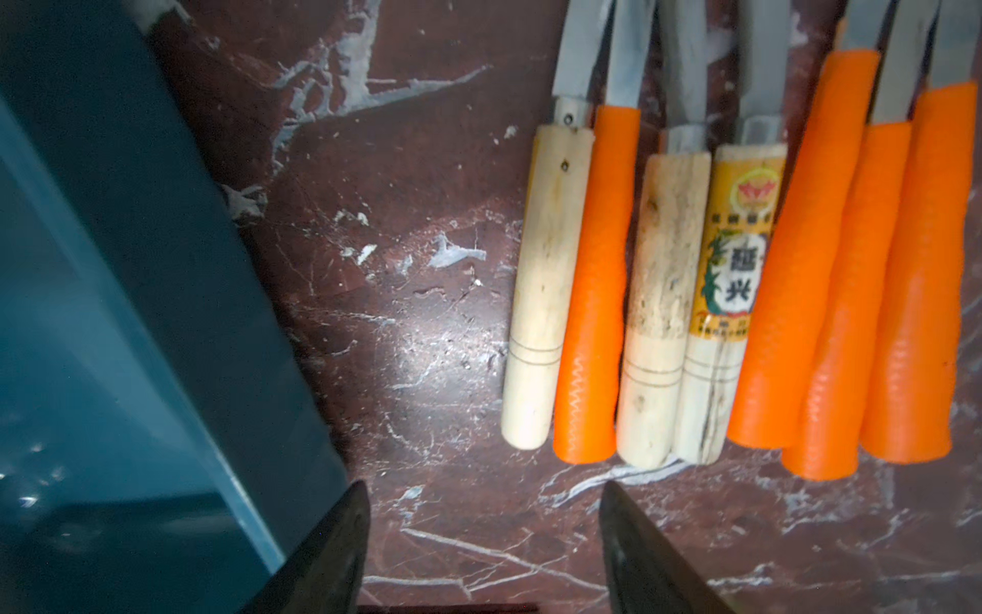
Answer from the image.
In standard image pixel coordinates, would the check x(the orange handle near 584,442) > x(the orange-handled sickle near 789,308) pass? no
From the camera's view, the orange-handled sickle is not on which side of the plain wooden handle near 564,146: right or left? left
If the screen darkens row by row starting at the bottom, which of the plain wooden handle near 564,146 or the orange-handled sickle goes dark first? the orange-handled sickle
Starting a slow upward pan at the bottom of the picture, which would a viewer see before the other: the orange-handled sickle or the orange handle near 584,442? the orange handle
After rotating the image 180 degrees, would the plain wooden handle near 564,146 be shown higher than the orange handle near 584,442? no
